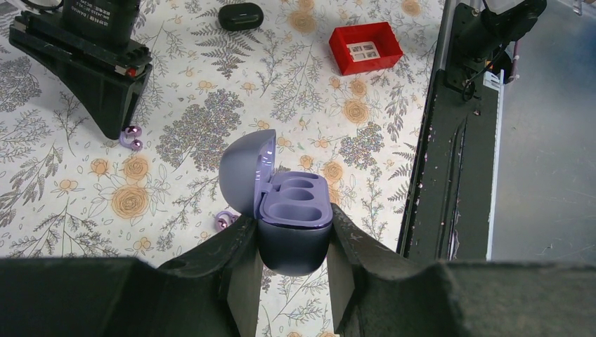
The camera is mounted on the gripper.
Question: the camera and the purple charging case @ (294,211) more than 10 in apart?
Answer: No.

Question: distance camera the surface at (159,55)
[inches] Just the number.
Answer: 16.1

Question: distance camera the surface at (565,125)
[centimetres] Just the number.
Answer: 55.2

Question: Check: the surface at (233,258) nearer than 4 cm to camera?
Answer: No.

